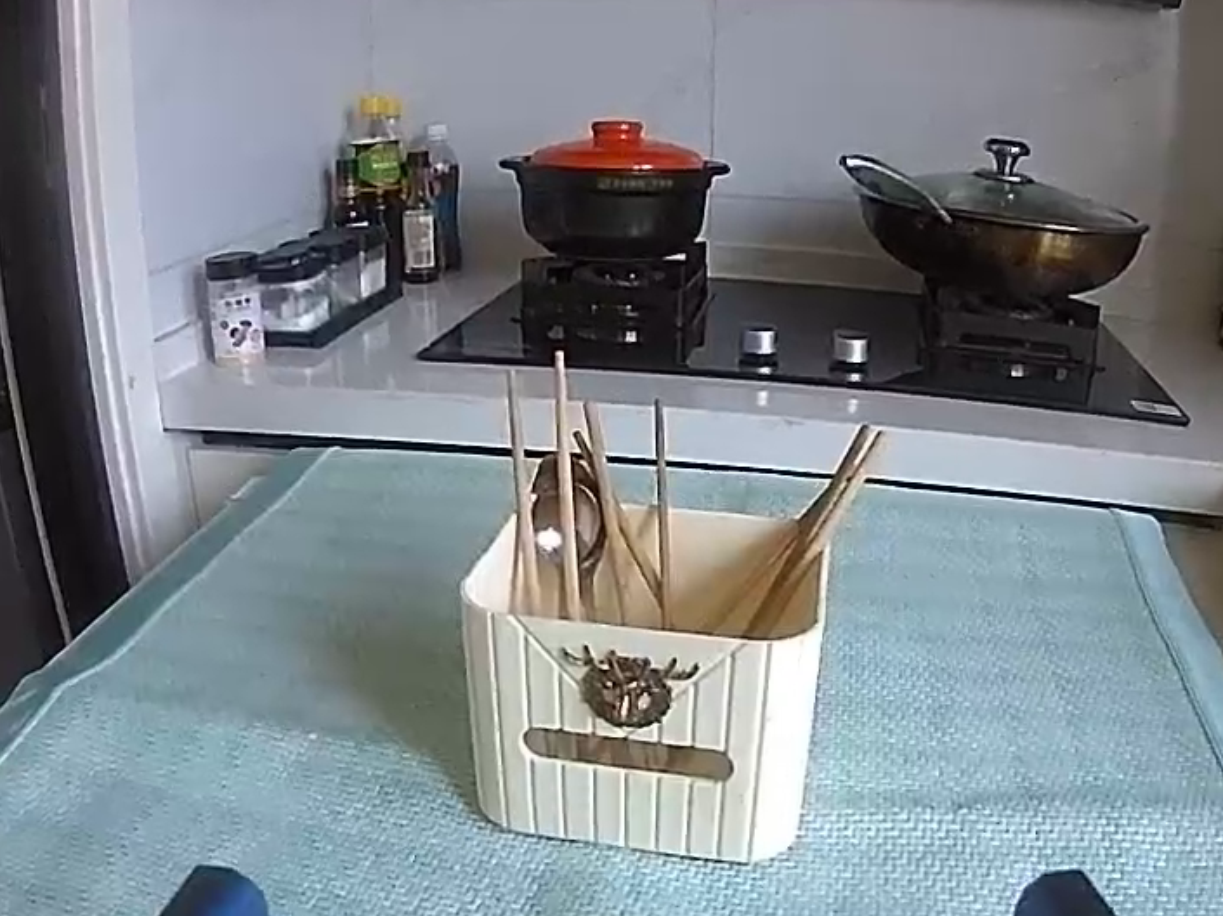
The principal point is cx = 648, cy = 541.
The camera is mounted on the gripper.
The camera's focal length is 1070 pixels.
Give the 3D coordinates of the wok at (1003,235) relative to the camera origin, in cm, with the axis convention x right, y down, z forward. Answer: (35.5, -33.1, 94.9)
